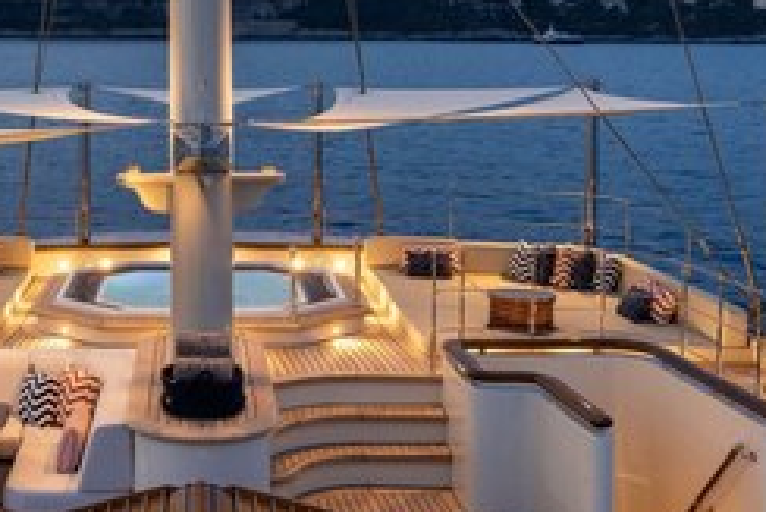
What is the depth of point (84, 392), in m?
7.211
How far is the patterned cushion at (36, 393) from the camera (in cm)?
718.4
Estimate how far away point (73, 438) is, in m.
6.500
